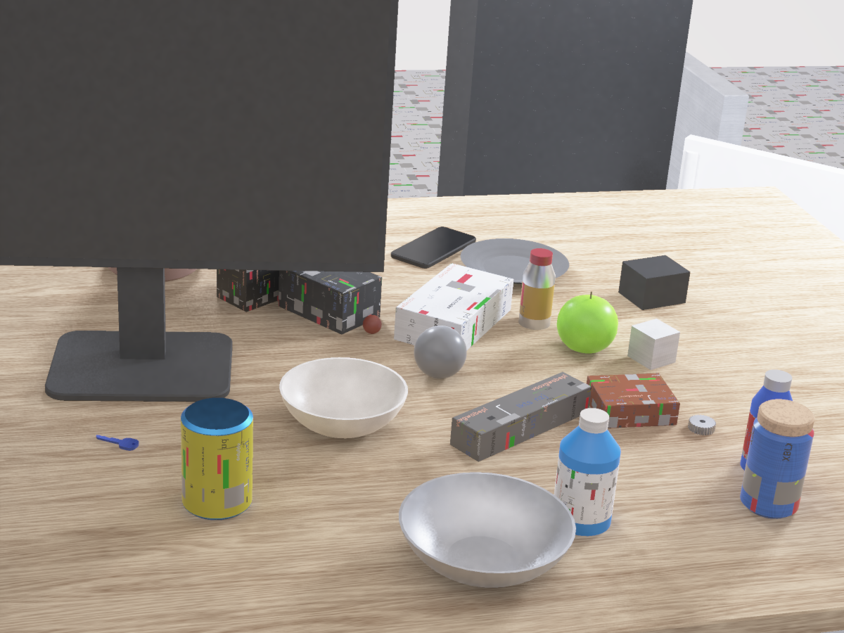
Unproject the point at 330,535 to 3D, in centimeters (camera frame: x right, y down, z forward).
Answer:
(-9.5, 22.8, 149.5)

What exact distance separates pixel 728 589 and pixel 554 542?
180mm

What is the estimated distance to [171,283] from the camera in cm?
202.2

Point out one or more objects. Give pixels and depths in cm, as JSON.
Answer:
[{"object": "gear", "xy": [701, 425], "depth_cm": 173.0}, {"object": "box", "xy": [654, 282], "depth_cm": 202.3}]

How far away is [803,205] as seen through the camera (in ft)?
9.79

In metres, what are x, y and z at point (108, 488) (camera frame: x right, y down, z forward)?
(-0.337, 0.185, 1.548)

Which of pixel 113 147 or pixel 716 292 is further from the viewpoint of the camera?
pixel 716 292

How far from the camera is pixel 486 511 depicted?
152.3 cm

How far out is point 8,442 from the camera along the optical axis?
162.0cm

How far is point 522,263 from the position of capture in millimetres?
2150

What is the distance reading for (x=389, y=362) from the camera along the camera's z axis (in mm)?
1848

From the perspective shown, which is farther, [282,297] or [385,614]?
[282,297]

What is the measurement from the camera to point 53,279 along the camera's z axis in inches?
79.09

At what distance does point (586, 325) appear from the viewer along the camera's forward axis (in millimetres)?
1861

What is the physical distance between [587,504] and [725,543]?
0.513 feet

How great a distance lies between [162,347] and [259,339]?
0.479 feet

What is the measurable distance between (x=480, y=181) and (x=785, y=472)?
1.70m

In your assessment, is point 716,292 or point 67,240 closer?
point 67,240
